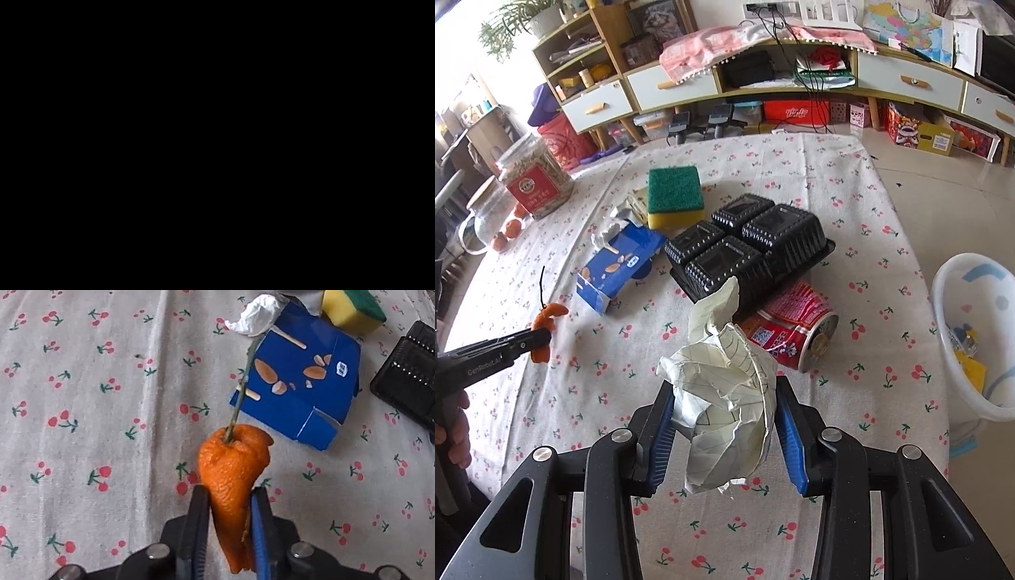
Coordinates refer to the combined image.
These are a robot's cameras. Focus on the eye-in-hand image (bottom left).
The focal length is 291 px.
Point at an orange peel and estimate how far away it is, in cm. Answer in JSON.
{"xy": [232, 472], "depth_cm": 11.5}
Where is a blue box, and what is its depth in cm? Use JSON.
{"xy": [297, 377], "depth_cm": 17.4}
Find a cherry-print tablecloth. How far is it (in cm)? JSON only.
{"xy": [51, 409], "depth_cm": 14.4}
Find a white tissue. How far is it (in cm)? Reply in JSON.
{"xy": [258, 314], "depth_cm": 18.1}
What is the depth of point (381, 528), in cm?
16.2
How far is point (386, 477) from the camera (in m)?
0.180
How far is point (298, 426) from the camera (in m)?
0.169
